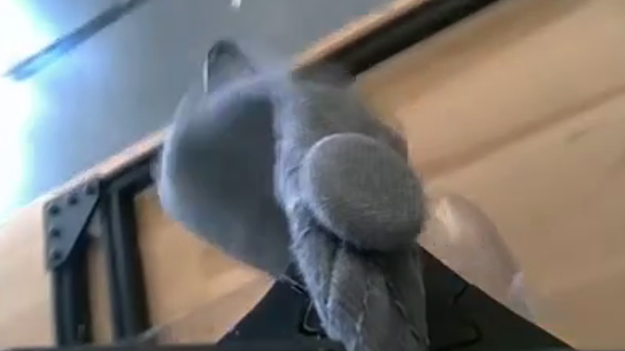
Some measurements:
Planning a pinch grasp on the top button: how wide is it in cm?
1.9cm
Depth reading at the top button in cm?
7.3cm
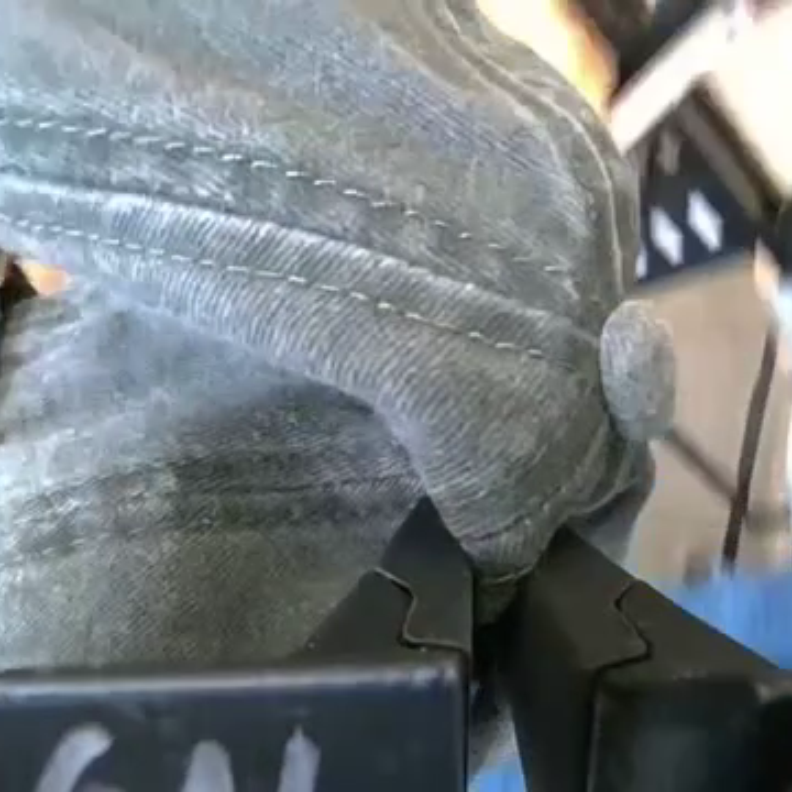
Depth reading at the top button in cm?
9.4cm
